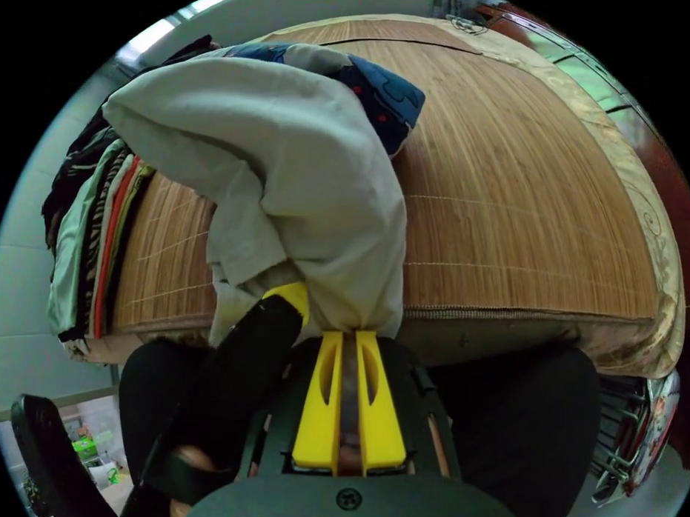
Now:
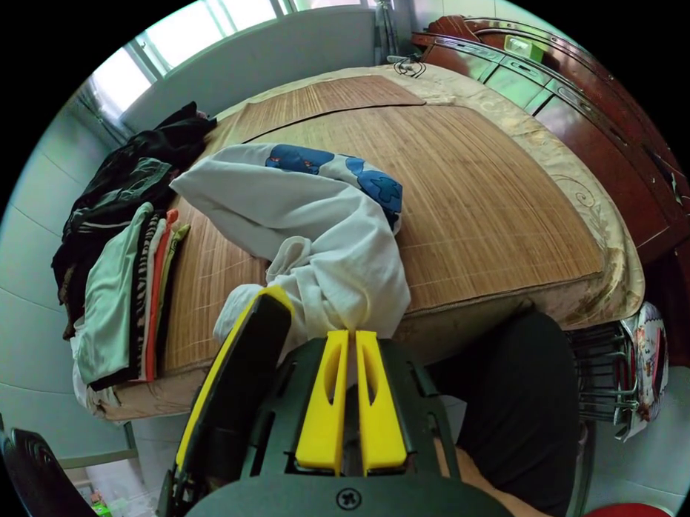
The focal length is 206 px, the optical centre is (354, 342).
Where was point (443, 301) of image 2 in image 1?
[453, 303]
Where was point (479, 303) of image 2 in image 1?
[510, 319]
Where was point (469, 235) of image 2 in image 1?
[518, 206]
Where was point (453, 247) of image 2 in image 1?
[492, 214]
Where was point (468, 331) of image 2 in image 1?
[478, 351]
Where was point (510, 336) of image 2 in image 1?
[535, 378]
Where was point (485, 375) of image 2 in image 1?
[481, 417]
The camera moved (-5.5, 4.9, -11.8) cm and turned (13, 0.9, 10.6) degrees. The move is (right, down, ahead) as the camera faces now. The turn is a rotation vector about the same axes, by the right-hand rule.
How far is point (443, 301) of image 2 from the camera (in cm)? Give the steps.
Same point in image 1: (453, 303)
Lens distortion: too large to triangulate
Depth ≈ 28.4 cm
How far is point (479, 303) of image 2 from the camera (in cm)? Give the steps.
Same point in image 1: (510, 319)
Lens distortion: too large to triangulate
Depth ≈ 27.9 cm
